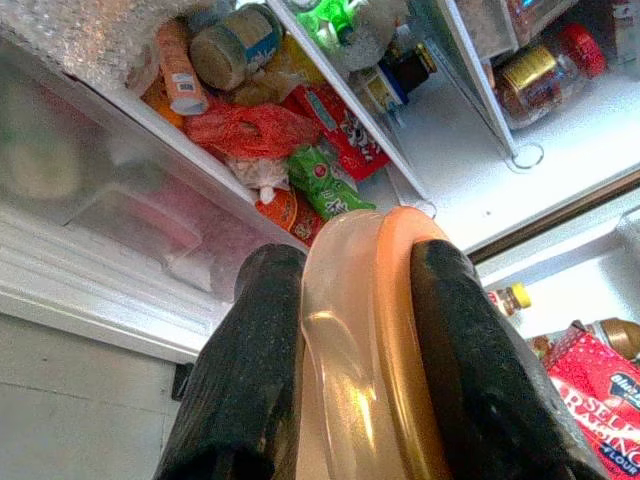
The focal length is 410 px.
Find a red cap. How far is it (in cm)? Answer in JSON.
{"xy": [585, 52], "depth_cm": 54.4}
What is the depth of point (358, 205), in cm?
62.9
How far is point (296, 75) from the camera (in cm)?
59.2
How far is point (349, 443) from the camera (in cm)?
6.4
